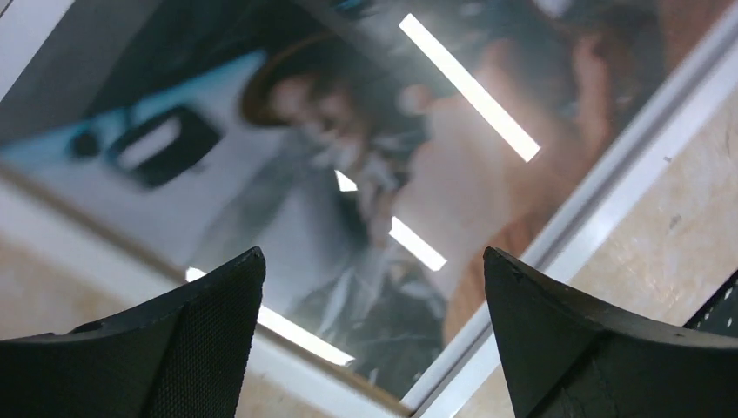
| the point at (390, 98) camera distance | 204 mm |
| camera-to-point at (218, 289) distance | 103 mm |
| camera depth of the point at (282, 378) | 238 mm |
